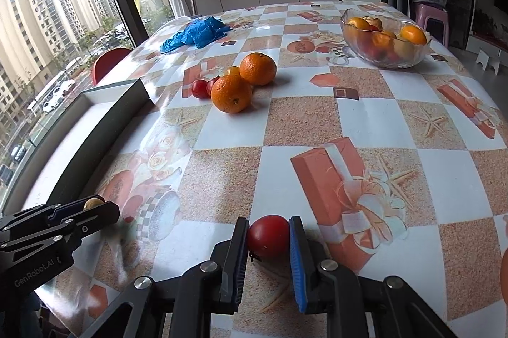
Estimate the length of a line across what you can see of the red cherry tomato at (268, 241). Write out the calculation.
Real span ≈ 2.3 cm
Edge pixels: (268, 215), (268, 259)
Span in pixels = 259 - 215 = 44 px
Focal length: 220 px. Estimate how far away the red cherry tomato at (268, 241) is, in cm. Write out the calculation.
Distance = focal length × real span / span in pixels = 220 × 2.3 / 44 = 11.5 cm
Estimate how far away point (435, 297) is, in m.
0.084
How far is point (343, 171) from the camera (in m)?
0.147
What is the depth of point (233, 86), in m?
0.180
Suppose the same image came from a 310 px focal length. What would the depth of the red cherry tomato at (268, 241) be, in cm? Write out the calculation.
Distance = focal length × real span / span in pixels = 310 × 2.3 / 44 = 16.2 cm
